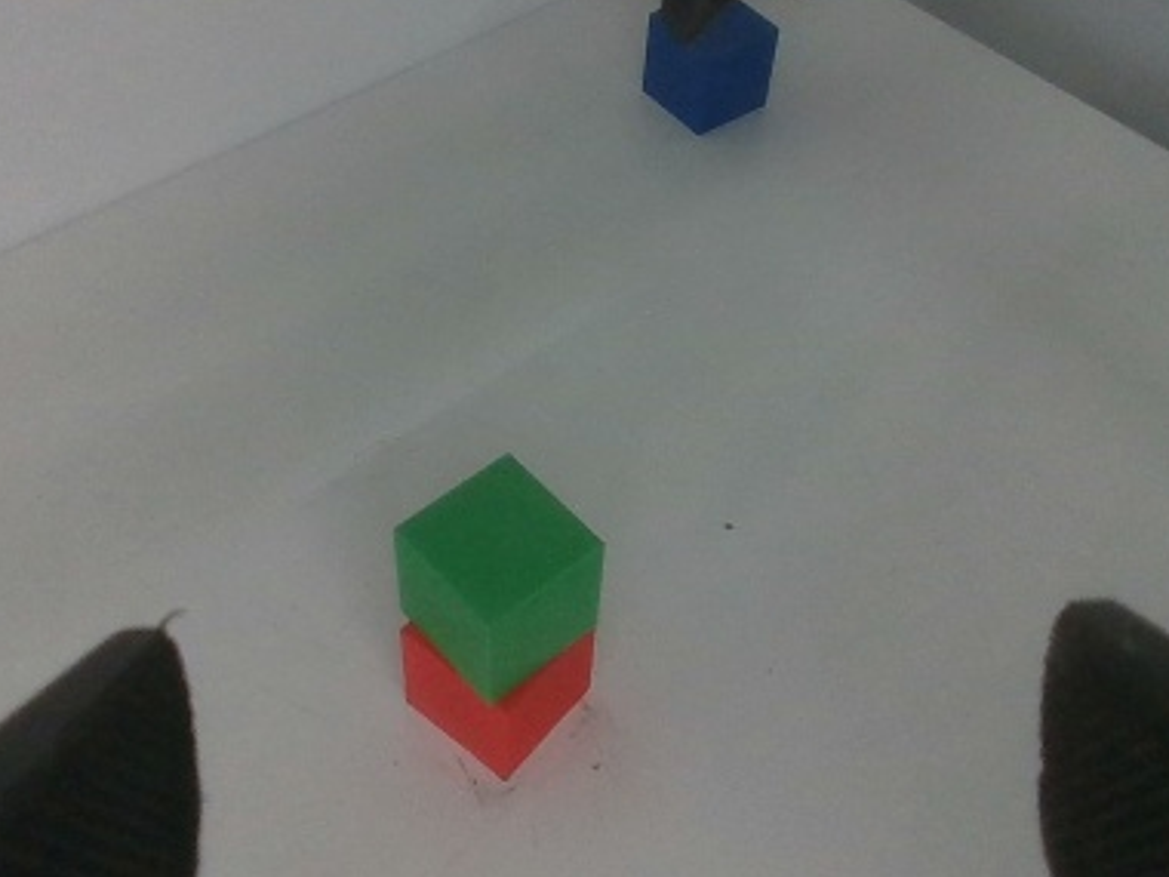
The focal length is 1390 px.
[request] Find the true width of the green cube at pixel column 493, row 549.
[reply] about 6.5 cm
